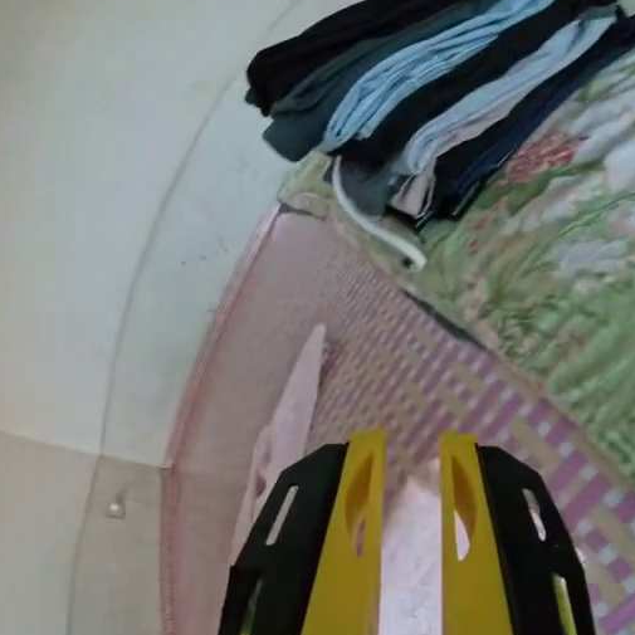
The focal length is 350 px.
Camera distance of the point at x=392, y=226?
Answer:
0.46 m
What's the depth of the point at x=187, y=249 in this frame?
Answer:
1.74 m
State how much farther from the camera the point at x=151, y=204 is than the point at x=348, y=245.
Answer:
0.83 m
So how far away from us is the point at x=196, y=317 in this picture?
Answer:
1.88 m
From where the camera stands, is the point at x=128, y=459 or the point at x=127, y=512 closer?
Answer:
The point at x=127, y=512
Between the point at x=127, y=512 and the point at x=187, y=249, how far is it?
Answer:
1.52 m
